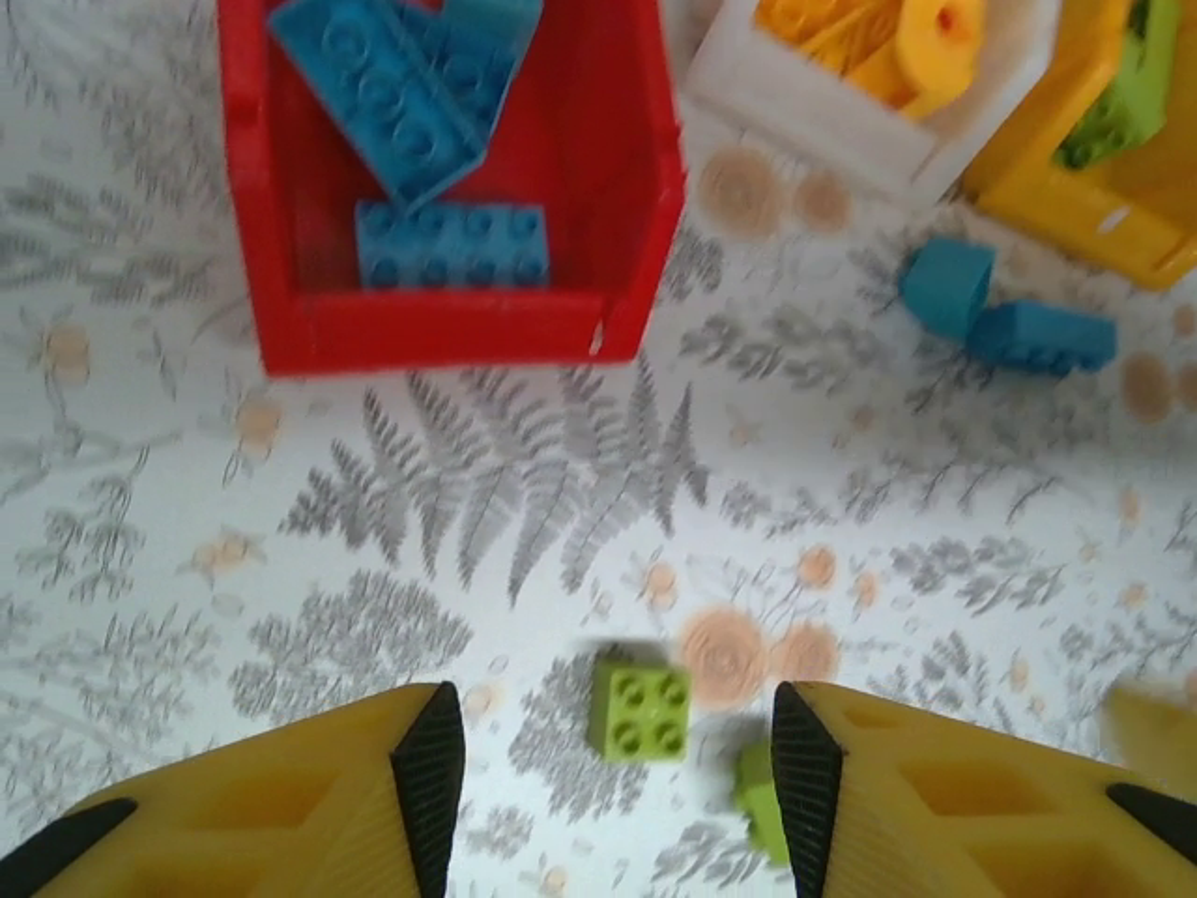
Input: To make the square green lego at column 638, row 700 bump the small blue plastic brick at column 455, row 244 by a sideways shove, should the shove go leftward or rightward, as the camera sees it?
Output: leftward
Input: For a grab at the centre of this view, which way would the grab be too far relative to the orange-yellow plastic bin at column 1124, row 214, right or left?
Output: left
